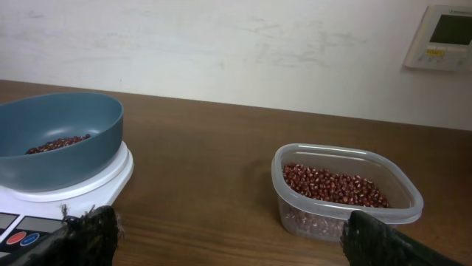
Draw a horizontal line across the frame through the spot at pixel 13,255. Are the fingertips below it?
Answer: no
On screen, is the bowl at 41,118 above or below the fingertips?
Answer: above
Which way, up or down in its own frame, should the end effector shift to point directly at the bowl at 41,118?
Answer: down
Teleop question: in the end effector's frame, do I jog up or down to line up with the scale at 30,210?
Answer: down
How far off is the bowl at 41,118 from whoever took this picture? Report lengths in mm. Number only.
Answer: 344
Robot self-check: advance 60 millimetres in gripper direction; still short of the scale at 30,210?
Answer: yes
